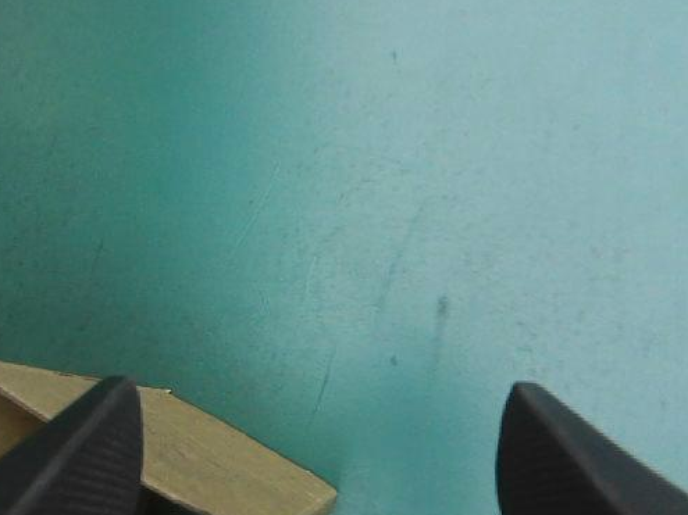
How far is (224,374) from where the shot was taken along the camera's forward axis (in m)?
0.36

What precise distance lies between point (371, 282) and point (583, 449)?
10.43 inches

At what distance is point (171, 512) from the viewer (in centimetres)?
35.2

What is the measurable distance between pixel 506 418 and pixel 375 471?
0.24 m

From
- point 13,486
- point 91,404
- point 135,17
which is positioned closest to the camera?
point 13,486

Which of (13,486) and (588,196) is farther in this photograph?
(588,196)

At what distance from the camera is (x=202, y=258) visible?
1.226 ft

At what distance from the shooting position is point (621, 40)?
37.0 cm

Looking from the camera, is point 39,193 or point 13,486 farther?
point 39,193

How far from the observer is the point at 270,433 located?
35.3 centimetres

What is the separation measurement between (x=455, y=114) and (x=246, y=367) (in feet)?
0.57

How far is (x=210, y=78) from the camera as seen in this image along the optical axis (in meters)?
0.39

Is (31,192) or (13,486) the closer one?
(13,486)

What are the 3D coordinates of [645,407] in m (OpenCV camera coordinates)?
(0.142, 0.071, 0.335)

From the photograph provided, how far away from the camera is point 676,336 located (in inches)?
13.36

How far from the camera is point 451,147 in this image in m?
0.37

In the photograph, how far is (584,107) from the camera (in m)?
0.36

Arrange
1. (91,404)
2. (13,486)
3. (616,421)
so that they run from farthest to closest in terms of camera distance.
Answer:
(616,421)
(91,404)
(13,486)

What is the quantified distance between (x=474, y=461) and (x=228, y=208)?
7.20 inches

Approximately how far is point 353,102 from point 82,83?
0.531 ft

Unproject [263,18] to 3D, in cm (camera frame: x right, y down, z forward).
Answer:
(-4.7, -13.8, 39.5)

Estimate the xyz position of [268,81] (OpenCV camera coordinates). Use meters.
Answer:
(-0.043, -0.100, 0.388)

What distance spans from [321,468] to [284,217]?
0.13 meters
